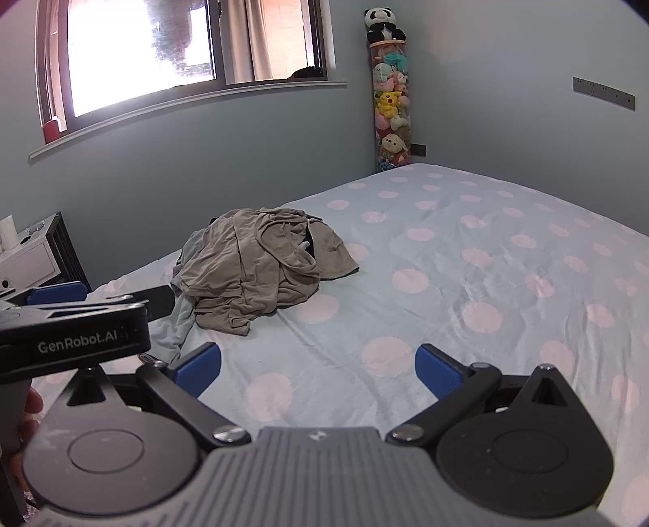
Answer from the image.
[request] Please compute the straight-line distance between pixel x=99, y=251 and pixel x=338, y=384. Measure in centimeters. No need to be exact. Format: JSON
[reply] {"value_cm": 137}
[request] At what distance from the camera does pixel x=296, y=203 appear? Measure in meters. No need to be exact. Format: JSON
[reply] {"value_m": 0.94}
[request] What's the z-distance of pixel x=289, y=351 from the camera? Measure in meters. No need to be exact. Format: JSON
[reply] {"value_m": 0.44}
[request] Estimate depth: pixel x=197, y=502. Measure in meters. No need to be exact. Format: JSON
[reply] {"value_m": 0.04}
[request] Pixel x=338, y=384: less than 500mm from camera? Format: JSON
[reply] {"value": true}
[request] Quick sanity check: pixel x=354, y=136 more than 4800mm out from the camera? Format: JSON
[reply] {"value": false}
